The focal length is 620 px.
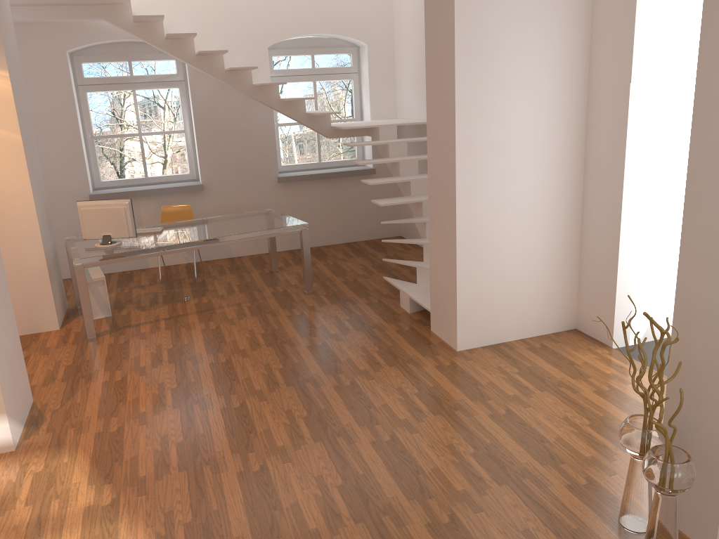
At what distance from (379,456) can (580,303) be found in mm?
2475

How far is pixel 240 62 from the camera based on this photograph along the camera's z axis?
765 cm

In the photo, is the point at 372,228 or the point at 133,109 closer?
the point at 372,228

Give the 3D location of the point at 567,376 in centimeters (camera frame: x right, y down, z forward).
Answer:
(149, 76, 446)

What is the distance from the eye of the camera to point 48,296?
229 inches

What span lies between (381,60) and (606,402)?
564 centimetres

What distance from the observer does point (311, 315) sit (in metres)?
5.93

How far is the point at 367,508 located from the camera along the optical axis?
3.17m

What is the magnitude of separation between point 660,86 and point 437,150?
63.9 inches

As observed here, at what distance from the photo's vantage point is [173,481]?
3.47m

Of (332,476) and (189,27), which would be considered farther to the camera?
(189,27)

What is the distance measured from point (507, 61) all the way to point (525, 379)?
2285 mm

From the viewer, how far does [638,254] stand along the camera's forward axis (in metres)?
4.73

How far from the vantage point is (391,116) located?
8427mm

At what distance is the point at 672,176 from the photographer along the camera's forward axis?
15.3 feet

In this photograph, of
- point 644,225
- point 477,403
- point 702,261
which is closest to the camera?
point 702,261

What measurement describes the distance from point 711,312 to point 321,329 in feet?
11.5

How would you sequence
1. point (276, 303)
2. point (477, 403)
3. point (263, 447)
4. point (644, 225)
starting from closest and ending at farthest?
1. point (263, 447)
2. point (477, 403)
3. point (644, 225)
4. point (276, 303)

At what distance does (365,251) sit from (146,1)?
12.9ft

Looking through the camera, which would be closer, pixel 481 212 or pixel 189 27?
pixel 481 212

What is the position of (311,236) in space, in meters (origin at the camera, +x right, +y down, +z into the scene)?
(-0.66, -0.45, 8.49)

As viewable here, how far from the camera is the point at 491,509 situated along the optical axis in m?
3.11

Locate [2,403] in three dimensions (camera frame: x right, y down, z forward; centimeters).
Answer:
(-217, 81, 378)
